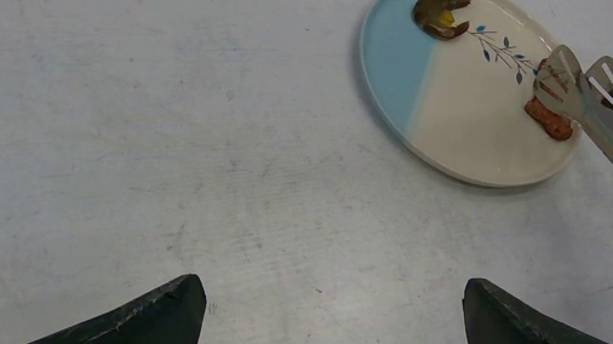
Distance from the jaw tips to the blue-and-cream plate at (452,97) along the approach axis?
Approx. 249 mm.
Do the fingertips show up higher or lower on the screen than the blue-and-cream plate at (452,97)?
Lower.
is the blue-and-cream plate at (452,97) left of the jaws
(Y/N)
N.
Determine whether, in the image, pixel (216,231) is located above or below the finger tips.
Above.
